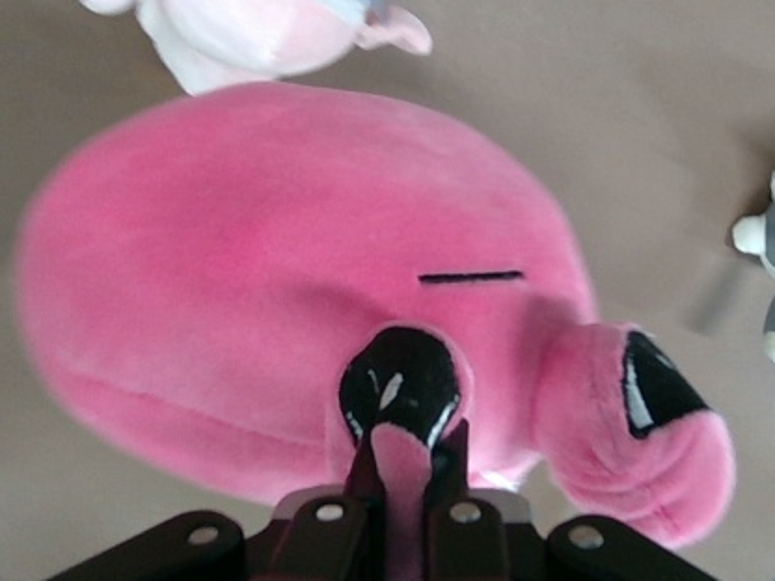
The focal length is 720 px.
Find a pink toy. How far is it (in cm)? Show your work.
Pixel: (237, 261)
Opposite edges: (82, 150), (688, 541)
Apparent size = sqrt((688 - 82)^2 + (541 - 150)^2) = 721 px
True size: about 18.4 cm
Depth = focal length * true size / apparent size = 720 * 18.4 / 721 = 18.4 cm
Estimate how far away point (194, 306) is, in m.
0.181
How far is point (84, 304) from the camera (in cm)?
18.2
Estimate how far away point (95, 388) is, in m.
0.180
